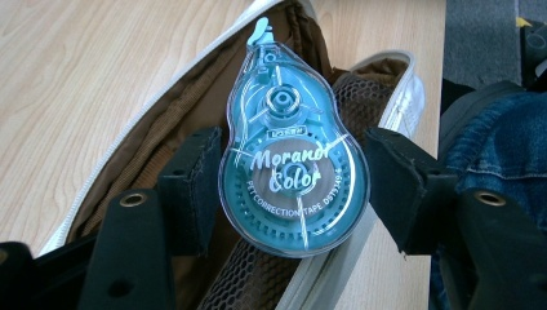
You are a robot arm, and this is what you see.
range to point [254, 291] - 13.1cm
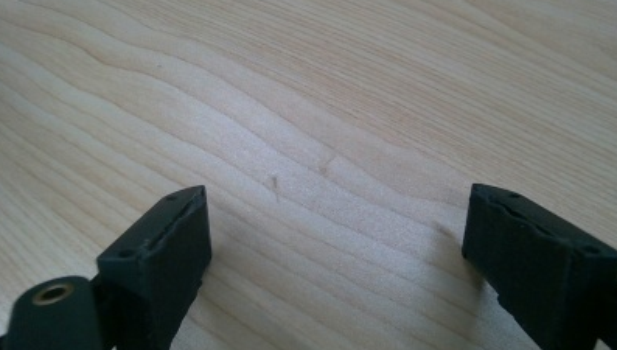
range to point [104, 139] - 12.3cm
